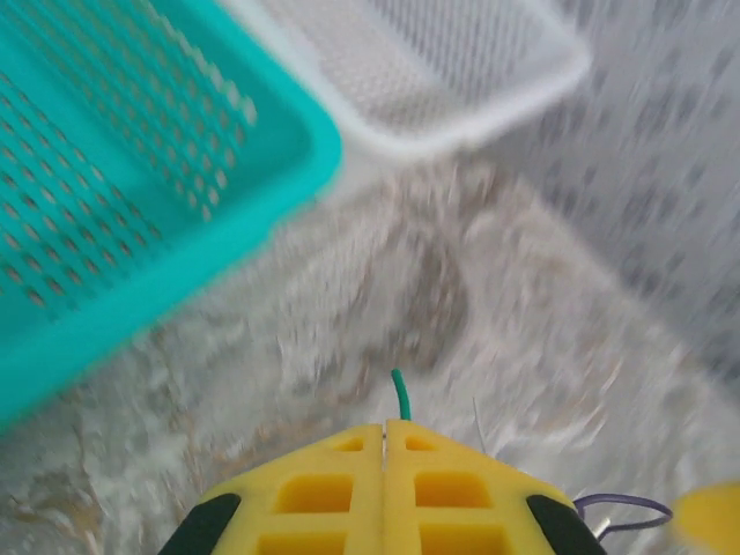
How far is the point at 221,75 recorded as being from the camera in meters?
0.196

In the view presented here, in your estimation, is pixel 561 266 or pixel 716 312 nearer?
pixel 561 266

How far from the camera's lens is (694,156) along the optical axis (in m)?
0.380

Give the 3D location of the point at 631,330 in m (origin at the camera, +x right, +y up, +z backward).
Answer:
(0.214, -0.043, -0.376)

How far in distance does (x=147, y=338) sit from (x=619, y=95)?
1.355 feet

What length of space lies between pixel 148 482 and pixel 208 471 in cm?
2.5

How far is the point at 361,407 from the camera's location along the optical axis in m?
0.248

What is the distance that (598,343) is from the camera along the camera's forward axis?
0.351 meters

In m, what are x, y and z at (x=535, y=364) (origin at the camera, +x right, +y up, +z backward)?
(0.111, -0.060, -0.314)

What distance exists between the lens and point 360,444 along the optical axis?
0.265ft

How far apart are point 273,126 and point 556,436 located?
253 millimetres

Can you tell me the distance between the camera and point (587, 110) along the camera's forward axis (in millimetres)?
415

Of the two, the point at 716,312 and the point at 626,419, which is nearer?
the point at 626,419

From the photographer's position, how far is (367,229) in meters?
0.309

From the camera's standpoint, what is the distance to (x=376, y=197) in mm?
327

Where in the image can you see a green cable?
[401,396]

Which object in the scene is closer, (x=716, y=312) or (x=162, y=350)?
(x=162, y=350)

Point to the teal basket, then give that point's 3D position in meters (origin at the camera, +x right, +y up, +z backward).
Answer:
[139,231], at (-0.125, 0.025, -0.239)

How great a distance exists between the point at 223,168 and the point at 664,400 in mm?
360
